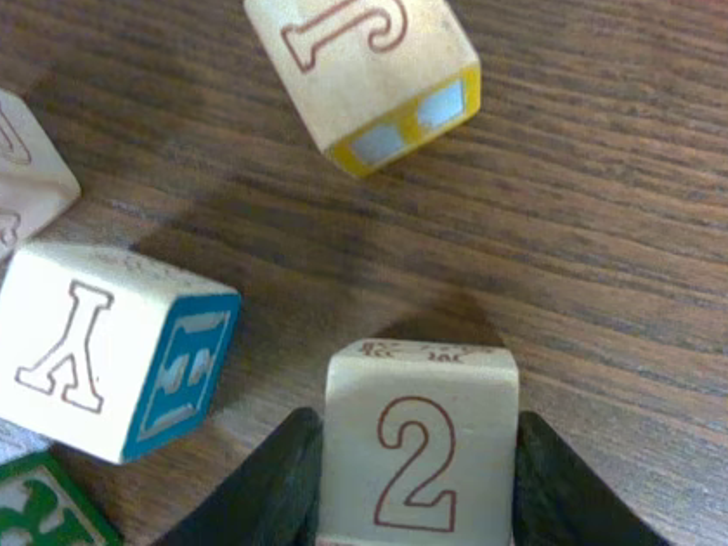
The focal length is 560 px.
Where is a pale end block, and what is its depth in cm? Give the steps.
Pixel: (420, 396)
Endpoints: (325, 440), (513, 451)
Apparent size = √((513 − 325)² + (451 − 440)²) = 188 px
True size ≈ 2.9 cm
Depth = focal length × true size ÷ apparent size = 560 × 2.9 ÷ 188 = 8.6 cm
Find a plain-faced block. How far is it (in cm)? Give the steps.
Pixel: (370, 49)
Endpoints: (287, 93), (448, 3)
Apparent size = √((448 − 287)² + (93 − 3)²) = 184 px
True size ≈ 3.1 cm
Depth = focal length × true size ÷ apparent size = 560 × 3.1 ÷ 184 = 9.4 cm
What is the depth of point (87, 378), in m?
0.096
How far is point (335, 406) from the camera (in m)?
0.089
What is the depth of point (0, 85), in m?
0.137
